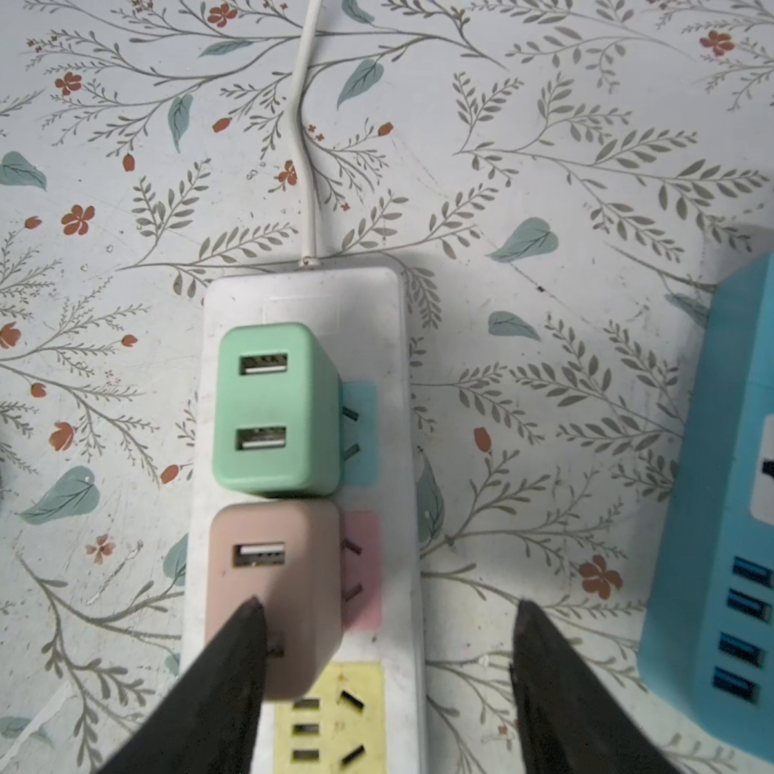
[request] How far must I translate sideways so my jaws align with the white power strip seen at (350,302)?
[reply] Left 0.5 inches.
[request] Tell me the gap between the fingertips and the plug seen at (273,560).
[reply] About 1.2 inches.
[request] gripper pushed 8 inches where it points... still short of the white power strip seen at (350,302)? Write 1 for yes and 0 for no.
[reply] 0
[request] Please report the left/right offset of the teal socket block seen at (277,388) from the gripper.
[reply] Left 1.1 inches.
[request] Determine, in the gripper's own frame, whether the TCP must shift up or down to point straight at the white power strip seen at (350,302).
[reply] Up.
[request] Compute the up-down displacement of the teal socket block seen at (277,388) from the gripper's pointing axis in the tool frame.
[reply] Up 1.4 inches.
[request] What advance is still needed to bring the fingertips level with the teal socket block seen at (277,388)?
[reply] About 1.4 inches.
